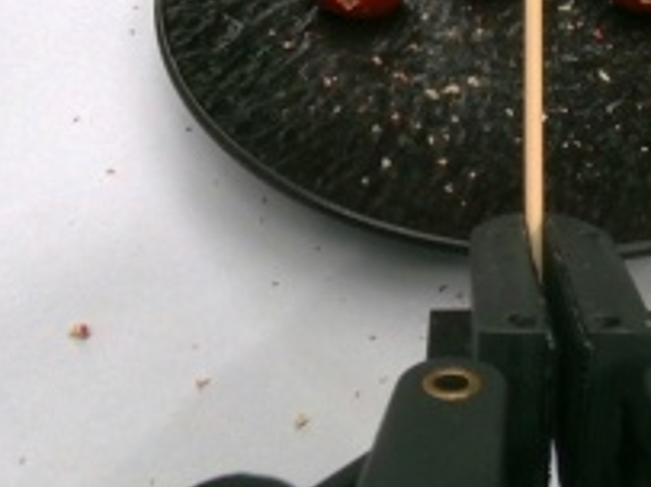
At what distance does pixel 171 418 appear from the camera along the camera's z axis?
158mm

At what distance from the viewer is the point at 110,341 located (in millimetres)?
171

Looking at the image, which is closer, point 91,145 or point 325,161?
point 325,161

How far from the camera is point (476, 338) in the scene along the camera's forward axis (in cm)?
7.6

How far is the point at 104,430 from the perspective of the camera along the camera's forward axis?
158 millimetres

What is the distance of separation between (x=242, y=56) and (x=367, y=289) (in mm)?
74

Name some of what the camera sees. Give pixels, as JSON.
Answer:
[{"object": "thin wooden skewer", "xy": [530, 43]}]

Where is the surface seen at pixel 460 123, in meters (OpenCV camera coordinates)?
(0.036, -0.032, 0.181)

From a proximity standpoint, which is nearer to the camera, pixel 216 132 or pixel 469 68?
pixel 216 132

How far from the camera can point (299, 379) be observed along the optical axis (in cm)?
15.9

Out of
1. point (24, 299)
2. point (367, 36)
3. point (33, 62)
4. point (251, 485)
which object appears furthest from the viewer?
point (33, 62)

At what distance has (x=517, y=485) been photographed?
0.076m

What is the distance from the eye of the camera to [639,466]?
69mm

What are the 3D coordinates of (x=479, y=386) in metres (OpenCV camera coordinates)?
(0.016, 0.015, 0.070)

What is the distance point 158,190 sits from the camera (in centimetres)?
19.4

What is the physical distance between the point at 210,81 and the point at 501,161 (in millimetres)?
76

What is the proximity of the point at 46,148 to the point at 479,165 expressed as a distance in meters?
0.119
